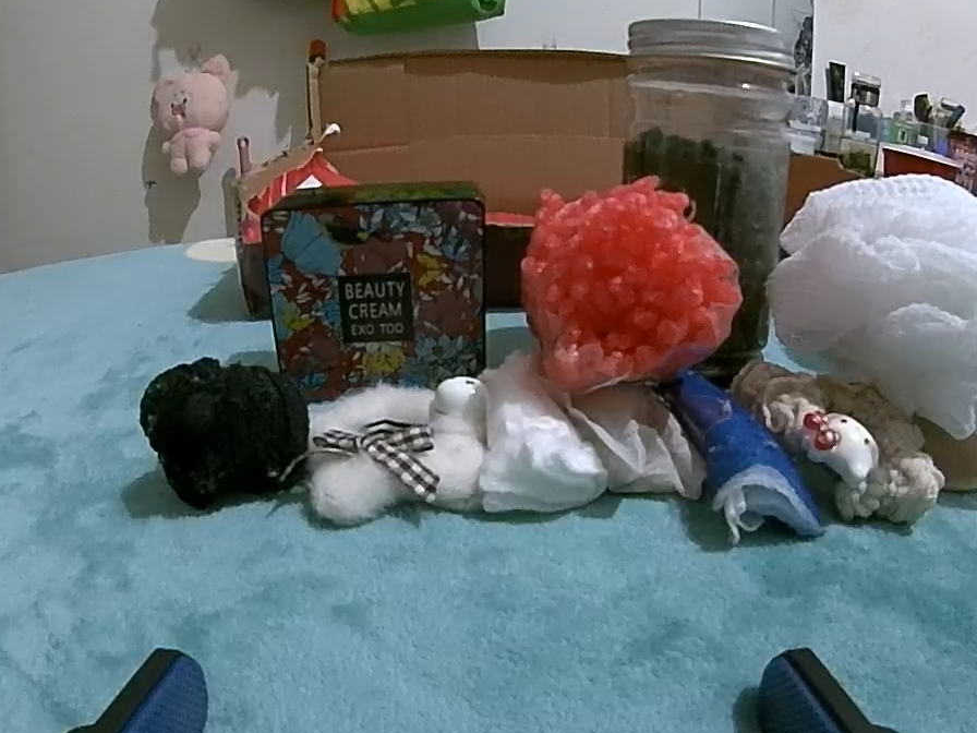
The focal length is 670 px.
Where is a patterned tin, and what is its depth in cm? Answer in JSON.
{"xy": [376, 288], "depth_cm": 19.5}
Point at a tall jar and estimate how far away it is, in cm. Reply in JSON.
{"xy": [709, 168], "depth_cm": 17.9}
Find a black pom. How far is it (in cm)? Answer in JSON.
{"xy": [220, 431], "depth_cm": 14.8}
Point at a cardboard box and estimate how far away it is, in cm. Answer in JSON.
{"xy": [480, 135], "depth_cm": 48.0}
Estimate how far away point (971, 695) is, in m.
0.100
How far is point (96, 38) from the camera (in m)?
1.074
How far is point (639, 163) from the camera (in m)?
0.194
